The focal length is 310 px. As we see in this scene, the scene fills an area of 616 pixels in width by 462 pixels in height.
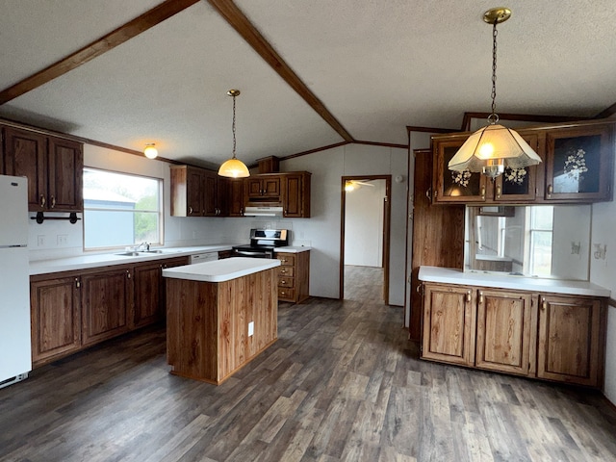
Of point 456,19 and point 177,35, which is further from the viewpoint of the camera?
point 177,35

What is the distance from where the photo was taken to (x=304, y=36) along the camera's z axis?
7.32ft

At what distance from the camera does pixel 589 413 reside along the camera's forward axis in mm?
2248

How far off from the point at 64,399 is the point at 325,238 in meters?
3.92

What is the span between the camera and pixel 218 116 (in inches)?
144

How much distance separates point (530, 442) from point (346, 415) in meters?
1.15

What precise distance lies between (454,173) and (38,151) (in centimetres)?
400

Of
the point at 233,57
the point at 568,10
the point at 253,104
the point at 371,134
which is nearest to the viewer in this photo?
the point at 568,10

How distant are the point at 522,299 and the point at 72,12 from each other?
3.89 metres

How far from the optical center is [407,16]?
74.0 inches

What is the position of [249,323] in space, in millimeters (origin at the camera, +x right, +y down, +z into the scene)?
(-564, 899, 2990)

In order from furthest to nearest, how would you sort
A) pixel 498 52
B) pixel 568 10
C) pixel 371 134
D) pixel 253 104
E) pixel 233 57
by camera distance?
pixel 371 134, pixel 253 104, pixel 233 57, pixel 498 52, pixel 568 10

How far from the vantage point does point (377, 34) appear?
6.86 ft

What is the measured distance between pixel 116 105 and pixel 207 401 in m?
2.86

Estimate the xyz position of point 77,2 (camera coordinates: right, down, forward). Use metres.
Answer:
(-1.34, -1.33, 1.80)

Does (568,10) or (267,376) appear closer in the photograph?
(568,10)

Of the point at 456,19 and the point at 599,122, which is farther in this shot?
the point at 599,122

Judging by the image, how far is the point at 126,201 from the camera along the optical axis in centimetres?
431

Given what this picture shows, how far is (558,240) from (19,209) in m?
4.69

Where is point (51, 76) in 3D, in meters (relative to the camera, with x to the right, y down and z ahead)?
(-2.02, -1.21, 2.43)

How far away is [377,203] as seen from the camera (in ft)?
28.9

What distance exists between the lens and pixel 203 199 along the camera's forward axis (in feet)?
16.7

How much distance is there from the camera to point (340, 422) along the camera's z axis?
6.92 feet
